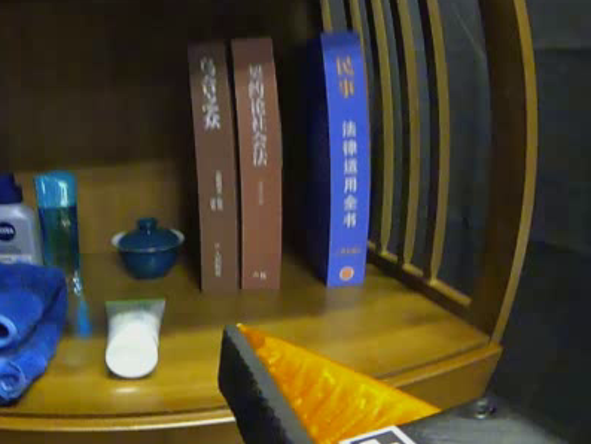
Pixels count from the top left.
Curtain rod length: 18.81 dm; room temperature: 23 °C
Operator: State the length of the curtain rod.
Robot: 18.81 dm
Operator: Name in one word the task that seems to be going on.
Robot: Tidying
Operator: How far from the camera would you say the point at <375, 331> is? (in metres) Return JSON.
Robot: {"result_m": 0.386}
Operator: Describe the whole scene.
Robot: A wooden shelf with a slatted, curved side holds three thick upright books, two brown and one blue. To their left are a small lidded bowl, a couple of bottles, a white tube and a blue cloth. An orange and black gripper reaches in from the bottom of the view.
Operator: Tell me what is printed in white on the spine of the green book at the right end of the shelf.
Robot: The book at the right end is blue, not green, and its white lettering reads 法律适用全书.
